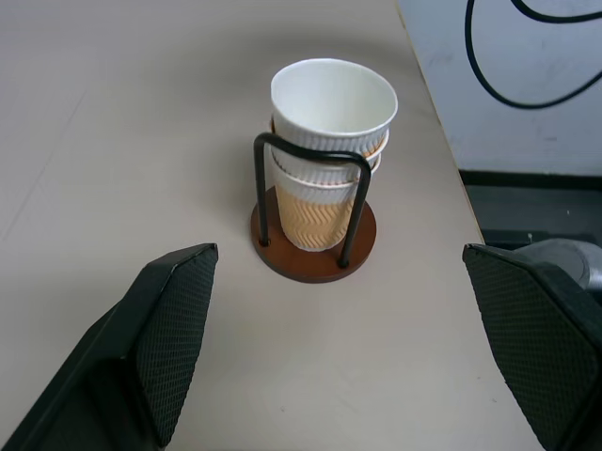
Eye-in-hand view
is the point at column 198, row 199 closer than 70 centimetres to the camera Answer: yep
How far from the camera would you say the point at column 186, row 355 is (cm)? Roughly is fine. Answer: 8 centimetres
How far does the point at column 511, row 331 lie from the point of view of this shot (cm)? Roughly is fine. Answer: 8 centimetres
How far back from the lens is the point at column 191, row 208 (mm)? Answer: 321 millimetres
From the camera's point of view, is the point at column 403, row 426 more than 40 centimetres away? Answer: nope
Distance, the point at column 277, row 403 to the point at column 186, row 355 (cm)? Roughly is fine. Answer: 19 centimetres
